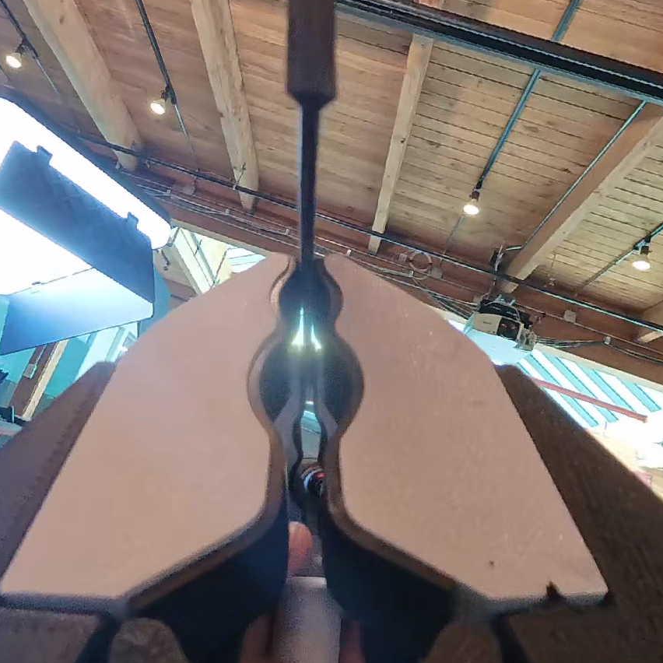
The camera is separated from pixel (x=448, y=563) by 69 mm.
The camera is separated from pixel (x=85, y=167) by 526 mm.
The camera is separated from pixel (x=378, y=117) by 4193 mm.
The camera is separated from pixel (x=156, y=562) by 67 mm.
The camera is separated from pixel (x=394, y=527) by 72 mm.
